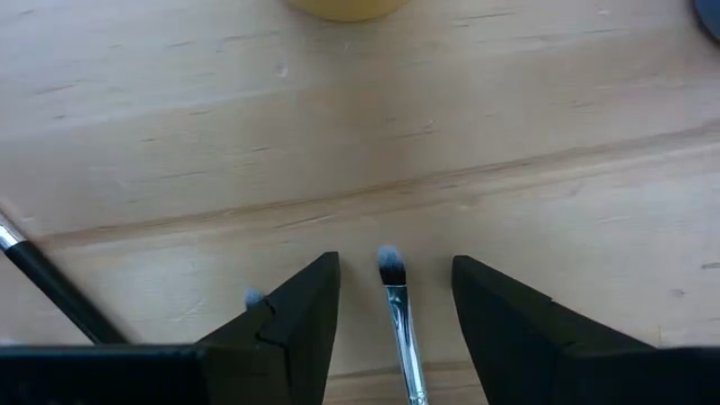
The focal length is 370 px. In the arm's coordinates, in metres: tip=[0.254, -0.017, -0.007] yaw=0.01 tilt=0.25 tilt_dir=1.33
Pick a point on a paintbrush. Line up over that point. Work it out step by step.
Paintbrush: at (396, 315)
Going straight down, the gripper lands at: (397, 269)
Gap right in the image ~ -0.001 m
Gap up in the image ~ -0.012 m
Image right, in the arm's axes = (cos(yaw), sin(yaw)) = (cos(0.01), sin(0.01)) = (1.000, 0.010)
Image up, in the arm's axes = (-sin(yaw), cos(yaw)) = (-0.010, 1.000)
Move = gap right * image right + gap up * image up = -0.001 * (1.000, 0.010) + (-0.012) * (-0.010, 1.000) = (-0.001, -0.012) m
Target = tip + move = (0.254, -0.017) + (-0.001, -0.012) = (0.253, -0.029) m
Distance to move = sqrt((-0.001)**2 + (-0.012)**2) = 0.012 m
Already lined up (within 0.02 m)? 0.012 < 0.02, so yes
